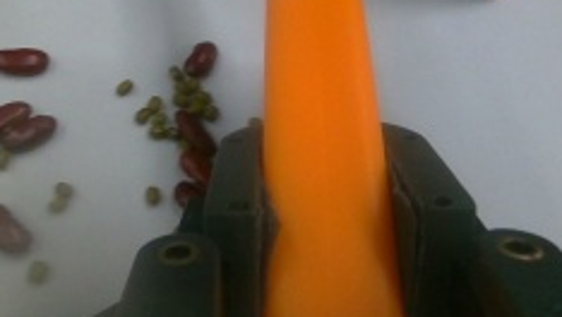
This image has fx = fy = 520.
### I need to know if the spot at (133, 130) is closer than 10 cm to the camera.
No.

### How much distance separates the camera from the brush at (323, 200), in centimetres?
Estimated at 8.3 cm.

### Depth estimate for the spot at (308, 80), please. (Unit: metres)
It's roughly 0.092 m from the lens.

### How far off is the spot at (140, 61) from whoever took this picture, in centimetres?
Roughly 17.1 cm from the viewpoint.

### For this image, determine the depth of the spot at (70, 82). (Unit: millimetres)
Somewhere near 160 mm.

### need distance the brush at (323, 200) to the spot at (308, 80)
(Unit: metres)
I get 0.022 m.

